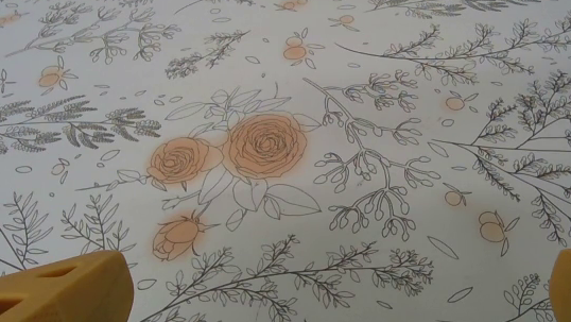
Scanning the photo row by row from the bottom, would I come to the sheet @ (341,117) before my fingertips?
No.
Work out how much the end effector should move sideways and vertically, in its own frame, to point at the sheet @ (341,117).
Right: 1 mm, down: 20 mm.
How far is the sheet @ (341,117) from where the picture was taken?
About 211 mm.
